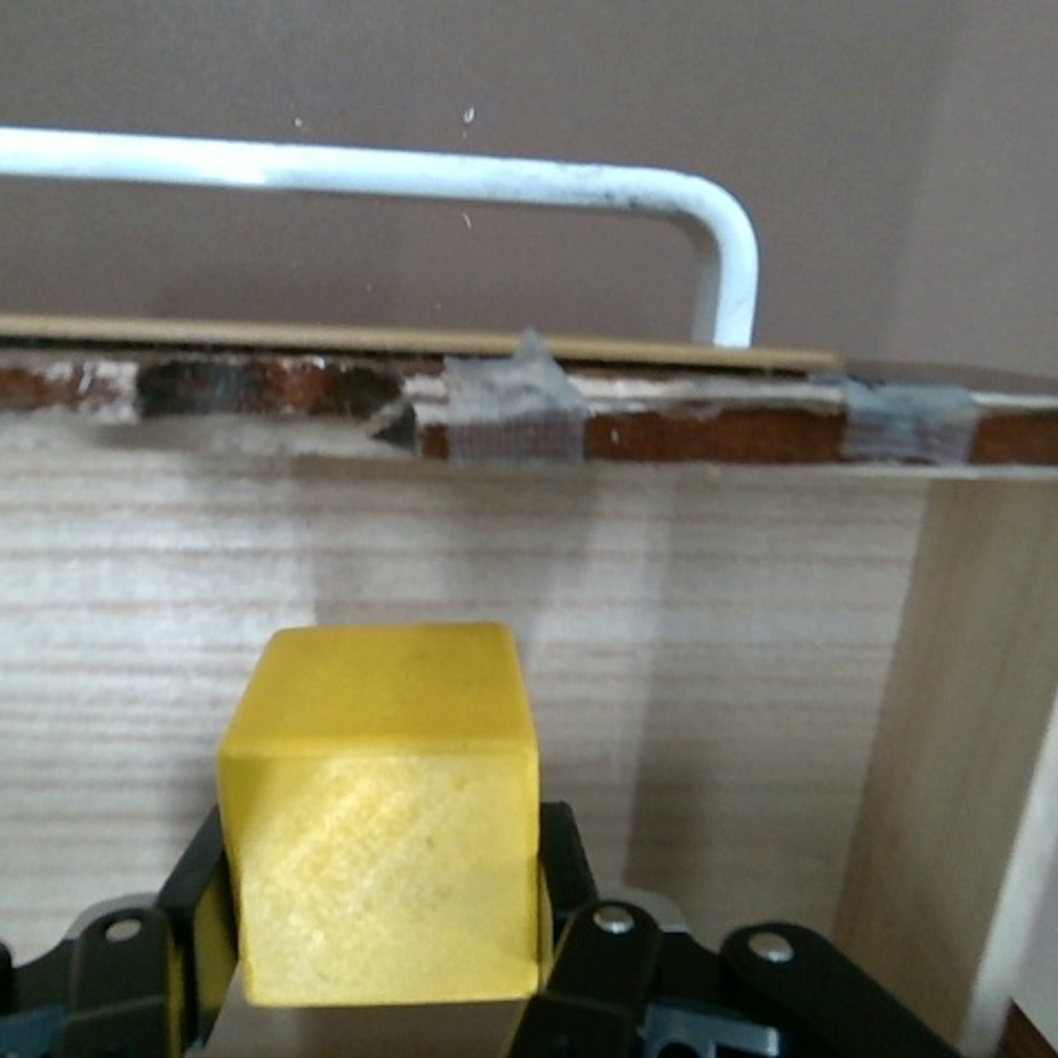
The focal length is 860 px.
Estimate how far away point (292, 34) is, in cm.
26.2
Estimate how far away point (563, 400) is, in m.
0.122
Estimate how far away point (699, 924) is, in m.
0.235
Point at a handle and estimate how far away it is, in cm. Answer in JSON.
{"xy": [287, 168], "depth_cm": 14.6}
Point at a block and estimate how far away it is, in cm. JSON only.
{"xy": [378, 814], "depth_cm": 13.3}
